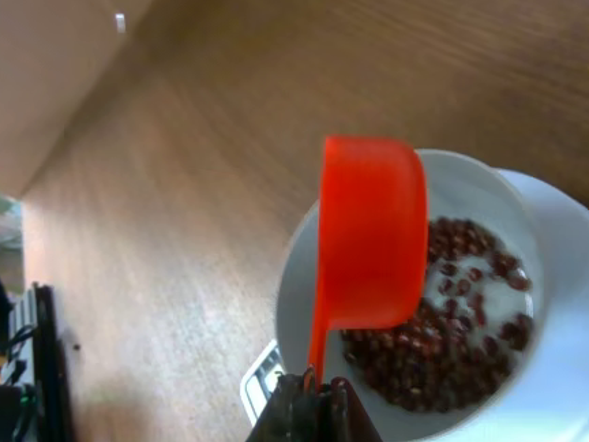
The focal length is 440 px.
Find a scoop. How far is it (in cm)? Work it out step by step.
Pixel: (372, 231)
Opposite edges: (318, 257), (425, 265)
Span in the image = sqrt((425 - 318)^2 + (265 - 257)^2) = 107 px
True span: about 2.6 cm
Depth = focal length * true span / span in the image = 440 * 2.6 / 107 = 10.7 cm
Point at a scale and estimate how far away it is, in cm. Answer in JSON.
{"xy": [539, 433], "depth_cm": 16.9}
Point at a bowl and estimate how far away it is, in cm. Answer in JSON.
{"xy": [469, 191], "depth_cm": 19.2}
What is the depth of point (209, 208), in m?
0.438
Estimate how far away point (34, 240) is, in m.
0.722
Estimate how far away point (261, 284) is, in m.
0.351
